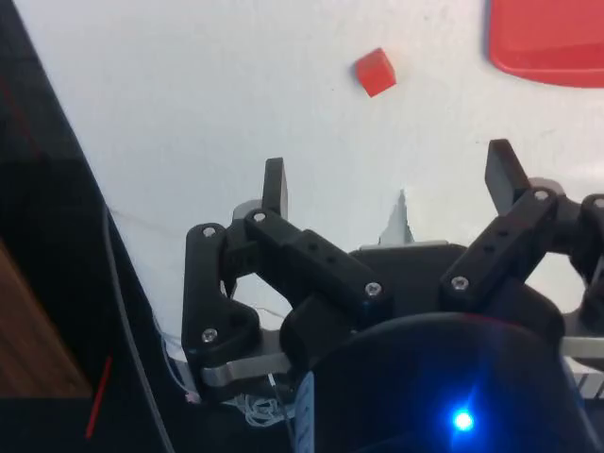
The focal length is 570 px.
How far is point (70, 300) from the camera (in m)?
1.535
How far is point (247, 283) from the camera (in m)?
0.828
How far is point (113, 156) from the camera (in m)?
0.678
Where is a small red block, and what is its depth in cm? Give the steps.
Pixel: (375, 72)
Endpoints: (364, 56), (384, 90)
Size in the image = √((384 - 364)² + (90 - 56)²) = 39 px
True size ≈ 3.8 cm
Distance from the camera = focal length · true size / size in the image = 570 · 3.8 / 39 = 55.5 cm
